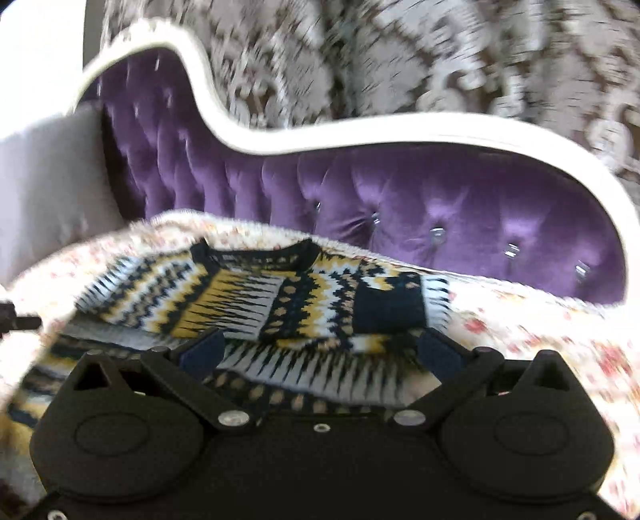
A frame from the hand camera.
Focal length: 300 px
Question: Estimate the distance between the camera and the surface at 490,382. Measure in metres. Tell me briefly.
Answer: 0.069 m from the camera.

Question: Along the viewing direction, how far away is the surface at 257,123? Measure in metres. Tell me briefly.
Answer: Estimated at 0.522 m.

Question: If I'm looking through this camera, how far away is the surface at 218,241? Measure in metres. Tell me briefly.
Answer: 0.465 m from the camera.

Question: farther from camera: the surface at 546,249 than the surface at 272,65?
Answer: Nope.

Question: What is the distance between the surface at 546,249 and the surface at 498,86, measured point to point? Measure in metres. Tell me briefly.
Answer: That's roughly 0.215 m.

